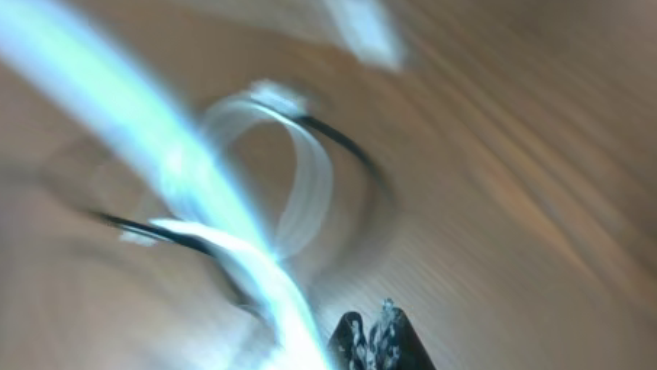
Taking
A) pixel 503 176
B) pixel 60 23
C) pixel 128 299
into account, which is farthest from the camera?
pixel 60 23

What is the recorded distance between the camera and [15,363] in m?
0.347

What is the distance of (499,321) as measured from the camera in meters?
0.247

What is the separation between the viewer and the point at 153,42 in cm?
37.7

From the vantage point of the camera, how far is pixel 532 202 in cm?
25.5

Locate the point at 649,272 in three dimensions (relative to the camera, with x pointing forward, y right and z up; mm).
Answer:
(228, 165, -45)

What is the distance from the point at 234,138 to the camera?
13.03 inches

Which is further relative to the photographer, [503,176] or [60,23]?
[60,23]

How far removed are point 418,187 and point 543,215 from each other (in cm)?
7.2

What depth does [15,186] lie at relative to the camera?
15.30 inches

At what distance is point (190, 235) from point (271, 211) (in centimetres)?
6.1

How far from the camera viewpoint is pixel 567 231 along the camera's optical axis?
0.246m

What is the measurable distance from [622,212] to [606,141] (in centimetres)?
4.0

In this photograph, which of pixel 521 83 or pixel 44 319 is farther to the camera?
pixel 44 319

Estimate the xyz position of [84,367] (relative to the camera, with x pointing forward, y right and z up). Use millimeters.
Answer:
(327, -164, -124)

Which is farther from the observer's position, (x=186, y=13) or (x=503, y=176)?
(x=186, y=13)

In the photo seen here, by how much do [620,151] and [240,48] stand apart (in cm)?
25.8

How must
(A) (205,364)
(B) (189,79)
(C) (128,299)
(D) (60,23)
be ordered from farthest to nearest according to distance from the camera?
(D) (60,23) > (B) (189,79) > (C) (128,299) > (A) (205,364)

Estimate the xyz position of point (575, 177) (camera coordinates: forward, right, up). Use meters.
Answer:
(0.251, 0.137, 0.004)

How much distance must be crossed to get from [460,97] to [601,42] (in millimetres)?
86

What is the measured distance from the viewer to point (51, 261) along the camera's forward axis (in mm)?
358

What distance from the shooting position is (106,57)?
1.279 feet

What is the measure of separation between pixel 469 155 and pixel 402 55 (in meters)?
0.081
